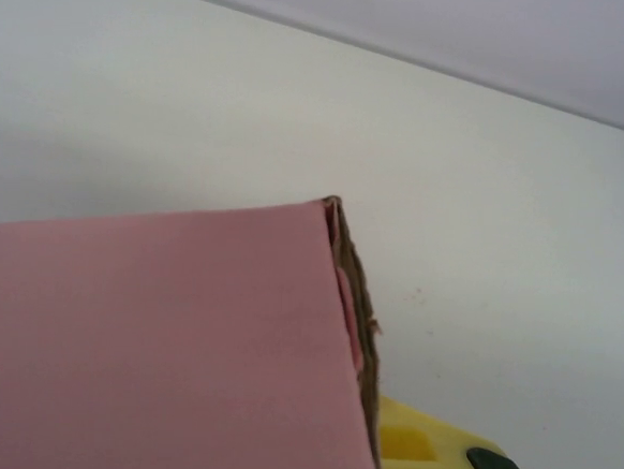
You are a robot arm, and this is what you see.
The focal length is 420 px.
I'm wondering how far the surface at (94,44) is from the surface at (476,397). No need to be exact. about 15 inches
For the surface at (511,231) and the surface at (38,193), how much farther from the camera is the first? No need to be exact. about 4 inches
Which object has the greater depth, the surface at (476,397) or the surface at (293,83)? the surface at (293,83)
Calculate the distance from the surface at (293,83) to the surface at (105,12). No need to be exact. about 6 inches
